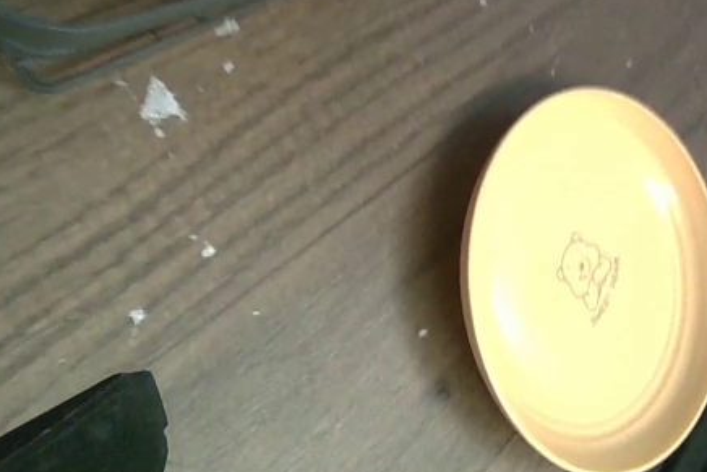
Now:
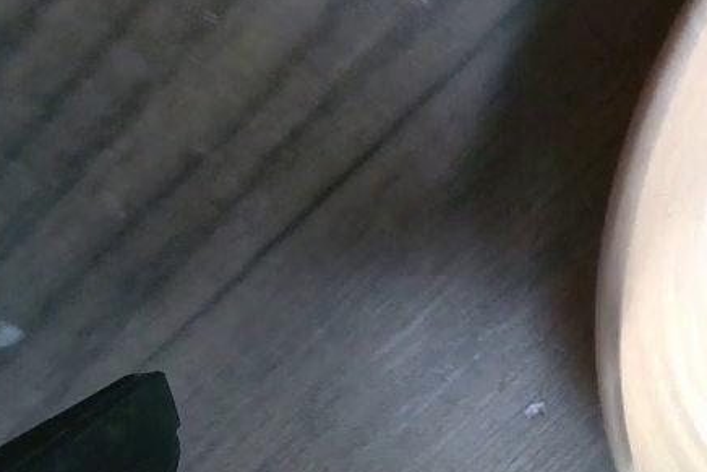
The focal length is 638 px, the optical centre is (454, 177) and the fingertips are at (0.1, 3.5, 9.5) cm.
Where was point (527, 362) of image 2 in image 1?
[421, 306]
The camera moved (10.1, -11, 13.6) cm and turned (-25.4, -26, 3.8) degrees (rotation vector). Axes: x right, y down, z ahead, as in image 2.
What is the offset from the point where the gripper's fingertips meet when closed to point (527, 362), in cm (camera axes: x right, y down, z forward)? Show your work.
In image 1: (421, 306)
Lens distortion: small
Corrected for the turn = (421, 306) rotated by (25.4, 26, -3.8) degrees = (731, 3)
Shift in y = 3 - 362 = -359 px
Pixels from centre = 3 - 177 = -174 px
Depth = (focal length · move down - pixels from centre · move ahead) / shift = (638 · (-11) - (-174) · 13.6) / (-359) = (-7018 - (-2366.4)) / (-359) = -4651.6 / (-359) = 13.0 cm
Right of the camera = (x - centre x) · depth / focal length = (527 - 454) · 13.0 / 638 = 1.5 cm
Down from the camera = (y - centre y) · depth / focal length = (362 - 177) · 13.0 / 638 = 3.8 cm
From the fingertips = (right, down, depth) - fingertips = (1.5, 3.8, 13.0) - (0.1, 3.5, 9.5) = (1.4, 0.3, 3.5) cm
Between the fingers? no
